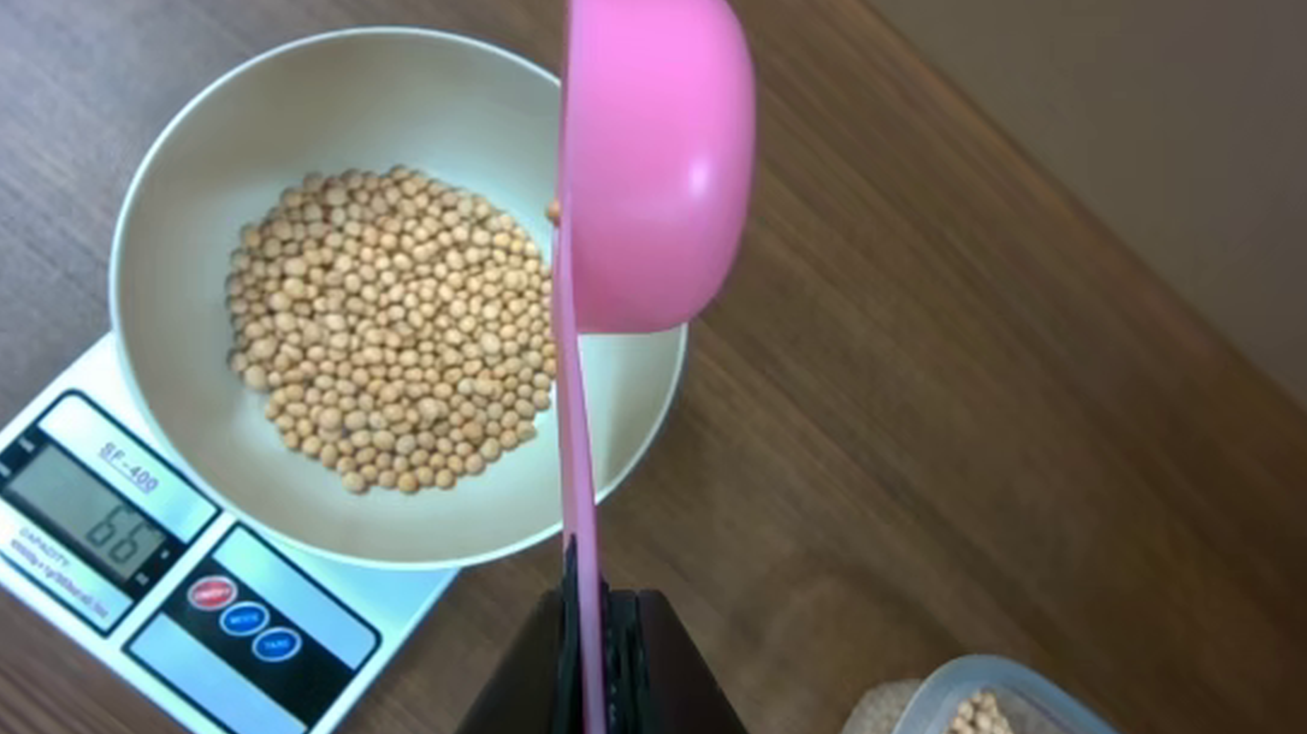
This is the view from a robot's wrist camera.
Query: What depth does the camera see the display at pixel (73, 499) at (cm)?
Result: I'd say 26 cm.
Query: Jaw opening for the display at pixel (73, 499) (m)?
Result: 0.02 m wide.
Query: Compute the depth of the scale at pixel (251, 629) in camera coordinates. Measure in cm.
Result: It's roughly 27 cm from the lens.
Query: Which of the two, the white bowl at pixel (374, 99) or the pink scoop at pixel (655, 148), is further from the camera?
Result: It's the white bowl.
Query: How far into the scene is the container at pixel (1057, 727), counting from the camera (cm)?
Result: Roughly 30 cm.
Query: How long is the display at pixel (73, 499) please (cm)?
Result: Roughly 5 cm at its longest.
